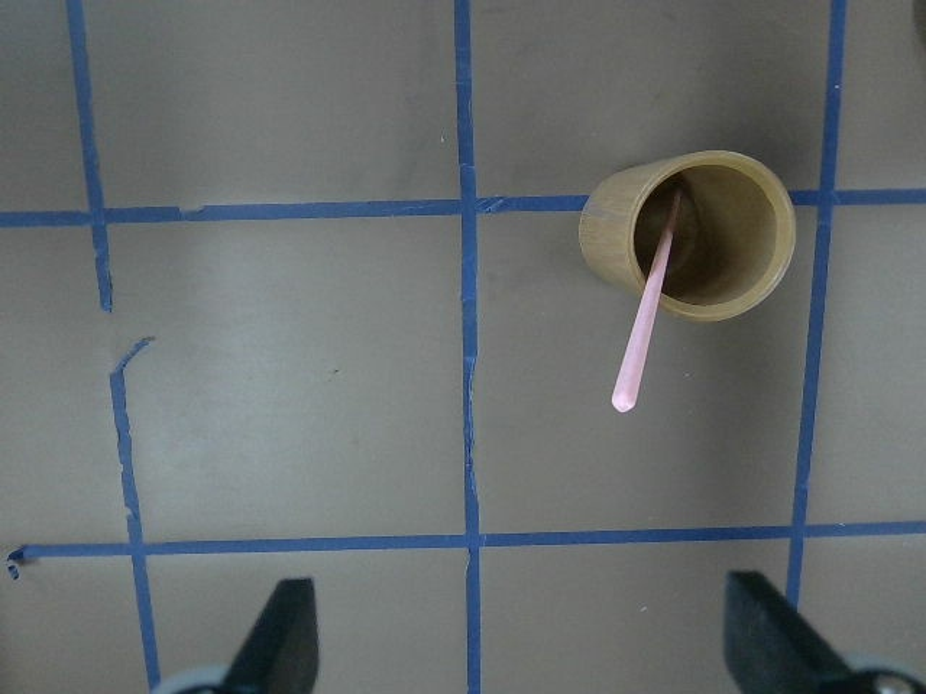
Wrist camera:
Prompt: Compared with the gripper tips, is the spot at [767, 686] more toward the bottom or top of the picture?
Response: Bottom

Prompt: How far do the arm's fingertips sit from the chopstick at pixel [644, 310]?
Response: Around 17.8 cm

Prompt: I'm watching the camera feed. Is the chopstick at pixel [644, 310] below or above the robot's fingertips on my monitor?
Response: Above

